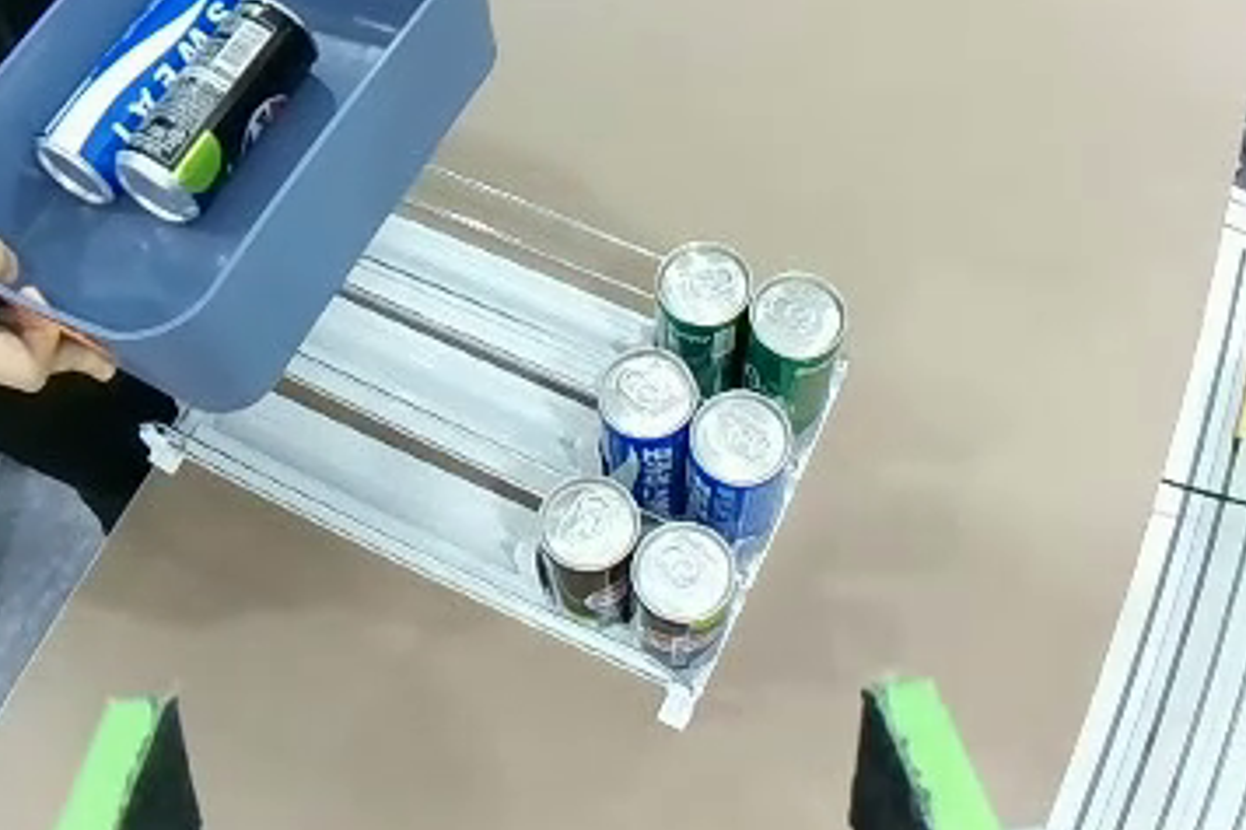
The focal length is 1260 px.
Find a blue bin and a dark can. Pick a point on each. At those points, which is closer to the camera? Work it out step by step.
Blue bin: pixel (208, 309), depth ≈ 52.0 cm
Dark can: pixel (236, 85), depth ≈ 60.4 cm
Depths: 52.0 < 60.4
Closer to the camera: blue bin
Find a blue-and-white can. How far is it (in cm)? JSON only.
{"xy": [176, 29], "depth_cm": 62.2}
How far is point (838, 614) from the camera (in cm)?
71.7
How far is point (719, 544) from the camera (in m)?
0.618
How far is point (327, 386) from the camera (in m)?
0.809
